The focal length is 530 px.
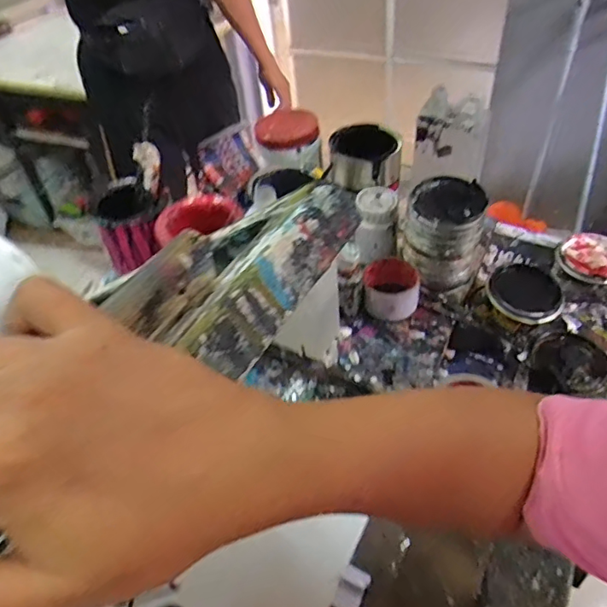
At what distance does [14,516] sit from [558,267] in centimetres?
79.5

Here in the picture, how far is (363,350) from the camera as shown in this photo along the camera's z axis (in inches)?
27.54

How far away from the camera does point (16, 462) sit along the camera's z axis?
17.3 cm

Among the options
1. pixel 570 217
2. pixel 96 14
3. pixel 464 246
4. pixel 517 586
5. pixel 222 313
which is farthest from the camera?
pixel 570 217

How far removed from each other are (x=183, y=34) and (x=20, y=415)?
1.274 m

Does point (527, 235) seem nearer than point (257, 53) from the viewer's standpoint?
Yes

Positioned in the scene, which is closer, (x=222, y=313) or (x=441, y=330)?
(x=222, y=313)

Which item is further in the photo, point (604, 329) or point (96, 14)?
point (96, 14)

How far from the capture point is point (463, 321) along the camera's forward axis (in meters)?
0.717

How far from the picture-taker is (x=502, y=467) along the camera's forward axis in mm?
305

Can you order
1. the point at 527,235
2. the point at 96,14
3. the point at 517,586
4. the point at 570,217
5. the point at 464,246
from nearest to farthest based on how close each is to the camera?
the point at 517,586
the point at 464,246
the point at 527,235
the point at 96,14
the point at 570,217

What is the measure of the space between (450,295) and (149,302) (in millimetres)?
567

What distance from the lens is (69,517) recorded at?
0.575 feet

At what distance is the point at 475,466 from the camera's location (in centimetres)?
29.6

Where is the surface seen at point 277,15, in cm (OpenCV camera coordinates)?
(-9.8, -111.9, 211.1)

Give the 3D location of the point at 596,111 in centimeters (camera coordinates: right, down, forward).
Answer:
(88.7, -58.2, 155.2)

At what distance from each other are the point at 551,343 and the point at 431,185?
0.893 ft

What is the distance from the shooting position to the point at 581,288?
2.494ft

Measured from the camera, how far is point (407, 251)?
0.747m

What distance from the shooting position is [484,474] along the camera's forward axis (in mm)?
298

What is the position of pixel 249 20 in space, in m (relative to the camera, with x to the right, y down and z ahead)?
(-0.126, -0.678, 1.308)

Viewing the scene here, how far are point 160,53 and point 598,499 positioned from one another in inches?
49.36

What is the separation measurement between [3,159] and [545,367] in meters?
2.369
